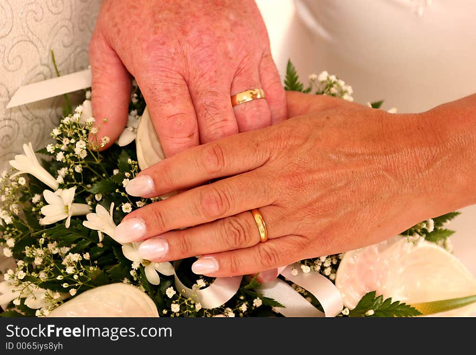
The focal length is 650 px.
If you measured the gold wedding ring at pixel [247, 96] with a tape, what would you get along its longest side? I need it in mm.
21 millimeters
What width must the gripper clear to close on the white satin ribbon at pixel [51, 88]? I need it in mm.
10 millimeters
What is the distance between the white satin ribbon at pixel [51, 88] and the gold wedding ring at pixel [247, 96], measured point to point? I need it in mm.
122 millimeters
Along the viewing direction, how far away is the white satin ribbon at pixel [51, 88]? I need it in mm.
405 millimeters
